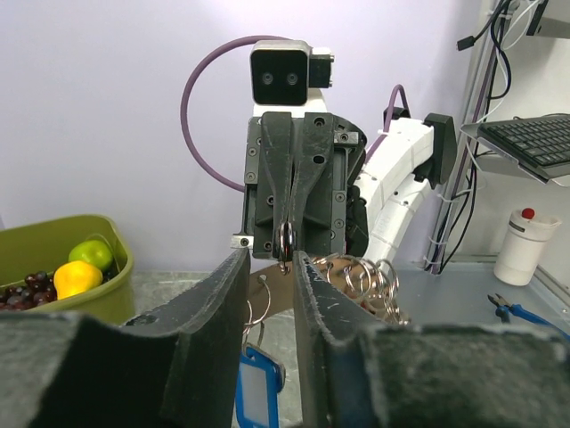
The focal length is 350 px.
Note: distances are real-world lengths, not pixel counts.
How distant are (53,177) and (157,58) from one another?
35.2cm

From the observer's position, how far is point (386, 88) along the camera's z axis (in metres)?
0.70

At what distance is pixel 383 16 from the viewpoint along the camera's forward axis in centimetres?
64.1

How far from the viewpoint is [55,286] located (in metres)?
0.58

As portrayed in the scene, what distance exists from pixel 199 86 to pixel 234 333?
65.3 cm

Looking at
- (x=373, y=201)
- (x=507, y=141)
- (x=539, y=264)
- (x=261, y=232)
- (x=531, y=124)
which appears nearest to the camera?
(x=261, y=232)

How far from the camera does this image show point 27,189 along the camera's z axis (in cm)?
76.2

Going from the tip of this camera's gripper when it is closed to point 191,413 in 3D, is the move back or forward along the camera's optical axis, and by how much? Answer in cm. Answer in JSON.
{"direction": "back", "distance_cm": 7.9}

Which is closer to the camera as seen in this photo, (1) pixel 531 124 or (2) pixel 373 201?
(2) pixel 373 201

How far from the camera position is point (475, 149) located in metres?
0.69

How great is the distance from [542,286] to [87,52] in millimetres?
1081

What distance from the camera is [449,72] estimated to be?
68.7 centimetres

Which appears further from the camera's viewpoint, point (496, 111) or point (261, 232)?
point (496, 111)

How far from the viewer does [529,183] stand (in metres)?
0.86

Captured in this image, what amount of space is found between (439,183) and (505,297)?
404 mm

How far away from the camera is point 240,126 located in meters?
0.71

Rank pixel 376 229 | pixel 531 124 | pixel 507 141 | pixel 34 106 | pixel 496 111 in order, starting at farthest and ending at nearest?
pixel 496 111 → pixel 34 106 → pixel 531 124 → pixel 507 141 → pixel 376 229

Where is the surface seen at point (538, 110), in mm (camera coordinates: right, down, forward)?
(558, -232, 755)

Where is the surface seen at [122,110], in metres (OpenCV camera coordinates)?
(-0.324, -0.213, 0.695)

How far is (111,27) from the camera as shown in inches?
24.84

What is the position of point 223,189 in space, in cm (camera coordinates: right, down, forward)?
(-13.5, -5.9, 77.6)

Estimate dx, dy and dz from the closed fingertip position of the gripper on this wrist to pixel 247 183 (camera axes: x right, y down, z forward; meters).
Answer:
(-0.020, -0.041, 0.094)

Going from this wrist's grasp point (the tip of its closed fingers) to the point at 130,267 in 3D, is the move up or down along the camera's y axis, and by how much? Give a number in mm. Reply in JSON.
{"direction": "down", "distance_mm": 62}

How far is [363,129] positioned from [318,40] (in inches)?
7.83

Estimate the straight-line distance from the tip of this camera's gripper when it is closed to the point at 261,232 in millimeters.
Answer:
83

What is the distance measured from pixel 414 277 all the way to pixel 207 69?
0.64 metres

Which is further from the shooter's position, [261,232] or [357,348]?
[261,232]
